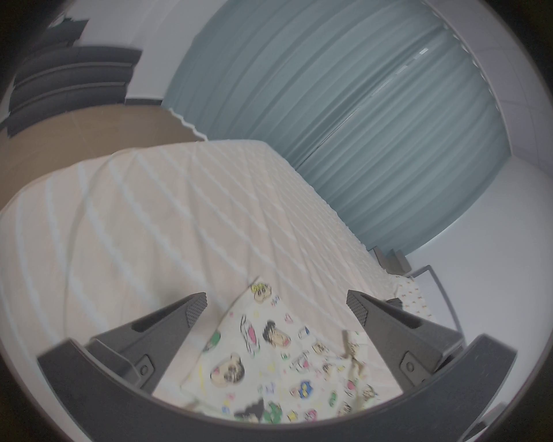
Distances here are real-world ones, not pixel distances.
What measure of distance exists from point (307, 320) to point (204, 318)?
238 mm

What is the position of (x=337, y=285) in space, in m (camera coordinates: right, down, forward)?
(0.223, 0.235, 0.490)

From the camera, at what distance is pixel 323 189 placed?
132.5cm

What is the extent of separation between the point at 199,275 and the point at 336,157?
4.233 ft

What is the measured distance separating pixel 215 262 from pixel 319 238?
464 millimetres

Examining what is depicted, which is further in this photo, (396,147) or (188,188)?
(396,147)

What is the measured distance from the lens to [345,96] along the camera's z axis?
875mm

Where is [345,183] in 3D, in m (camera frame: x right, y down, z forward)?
(0.631, -0.329, 1.247)

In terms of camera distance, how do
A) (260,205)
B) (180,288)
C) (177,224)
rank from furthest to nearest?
1. (260,205)
2. (177,224)
3. (180,288)

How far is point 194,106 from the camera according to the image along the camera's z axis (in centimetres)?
114.7

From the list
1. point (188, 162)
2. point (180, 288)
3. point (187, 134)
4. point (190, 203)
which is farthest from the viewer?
point (187, 134)

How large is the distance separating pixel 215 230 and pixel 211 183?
152mm

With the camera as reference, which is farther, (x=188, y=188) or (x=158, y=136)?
(x=158, y=136)

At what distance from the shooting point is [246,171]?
0.541 m

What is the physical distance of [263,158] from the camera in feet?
2.485

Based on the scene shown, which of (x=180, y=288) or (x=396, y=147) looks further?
(x=396, y=147)

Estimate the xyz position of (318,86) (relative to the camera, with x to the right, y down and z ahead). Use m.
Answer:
(0.338, -1.039, 0.885)

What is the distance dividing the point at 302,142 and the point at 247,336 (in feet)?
4.209

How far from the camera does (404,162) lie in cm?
100.3

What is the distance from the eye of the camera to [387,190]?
1.171m

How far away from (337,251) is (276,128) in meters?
1.070

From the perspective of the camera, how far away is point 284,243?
428mm

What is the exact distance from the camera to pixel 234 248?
0.987 ft
